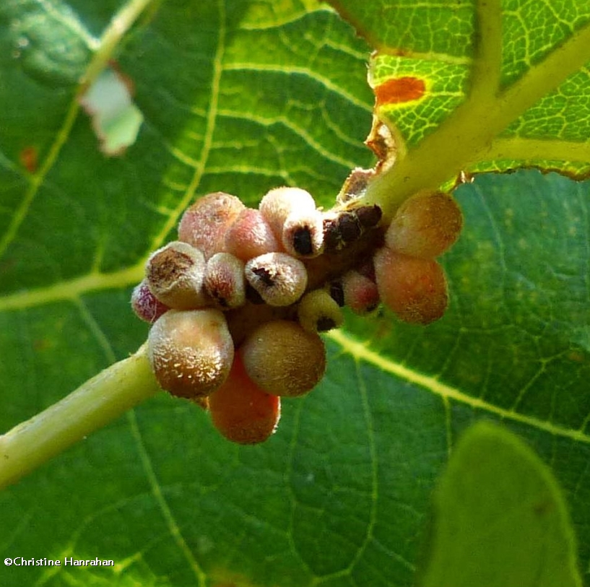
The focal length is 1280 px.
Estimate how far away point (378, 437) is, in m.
0.100
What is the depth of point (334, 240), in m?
0.072
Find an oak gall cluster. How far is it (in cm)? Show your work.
Pixel: (282, 294)
Edge pixels: (149, 355), (458, 214)
Size in pixels = √((458 - 149)² + (355 - 214)²) = 340 px
True size ≈ 1.9 cm
Depth = focal length · true size / size in pixels = 1280 · 1.9 / 340 = 7.2 cm
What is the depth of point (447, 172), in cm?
7.8
